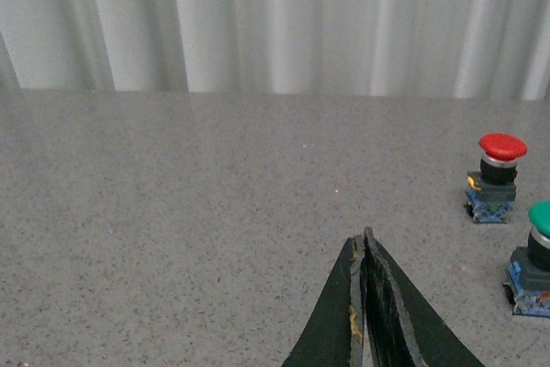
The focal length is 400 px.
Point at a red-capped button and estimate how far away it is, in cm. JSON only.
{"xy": [501, 146], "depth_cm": 33.3}
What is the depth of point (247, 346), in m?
0.252
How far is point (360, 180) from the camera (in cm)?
42.8
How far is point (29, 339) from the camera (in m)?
0.255
